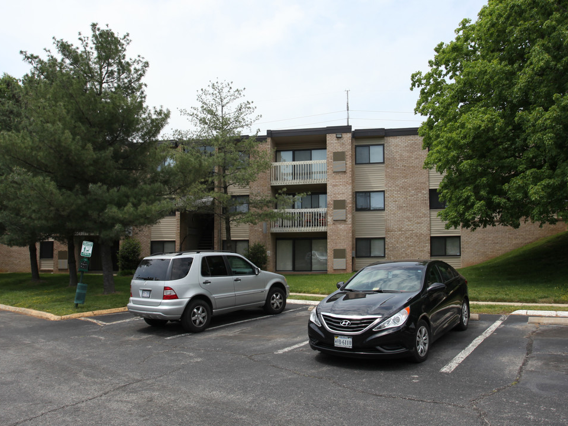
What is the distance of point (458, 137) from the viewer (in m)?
15.0

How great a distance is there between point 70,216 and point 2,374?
8725 millimetres

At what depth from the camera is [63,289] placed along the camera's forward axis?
62.4ft

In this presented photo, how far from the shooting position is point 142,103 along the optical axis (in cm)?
1574

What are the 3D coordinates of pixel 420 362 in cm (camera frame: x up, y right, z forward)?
(-220, 201, 649)

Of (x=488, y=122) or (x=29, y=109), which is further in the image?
(x=29, y=109)

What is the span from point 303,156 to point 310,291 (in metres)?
12.2

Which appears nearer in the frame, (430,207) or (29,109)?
(29,109)

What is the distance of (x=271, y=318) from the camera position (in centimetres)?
1099

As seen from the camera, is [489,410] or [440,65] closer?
[489,410]

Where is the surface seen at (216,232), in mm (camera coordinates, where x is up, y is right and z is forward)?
(-1175, -4010, 26216)

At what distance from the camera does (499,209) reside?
16.0 meters

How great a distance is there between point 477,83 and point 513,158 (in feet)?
9.74

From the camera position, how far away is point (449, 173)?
1645cm

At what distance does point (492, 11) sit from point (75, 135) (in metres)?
15.1

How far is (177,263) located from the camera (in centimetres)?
955

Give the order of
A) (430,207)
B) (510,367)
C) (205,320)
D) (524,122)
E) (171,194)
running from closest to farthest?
(510,367), (205,320), (524,122), (171,194), (430,207)

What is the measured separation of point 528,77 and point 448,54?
4.39 metres

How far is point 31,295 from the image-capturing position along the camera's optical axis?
1716cm

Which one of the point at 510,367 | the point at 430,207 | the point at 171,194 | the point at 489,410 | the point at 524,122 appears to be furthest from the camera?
the point at 430,207

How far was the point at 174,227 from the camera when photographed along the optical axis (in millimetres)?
27068

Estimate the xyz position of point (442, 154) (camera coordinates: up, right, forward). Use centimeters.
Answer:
(214, 578, 1611)

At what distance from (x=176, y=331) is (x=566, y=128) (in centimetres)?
1257
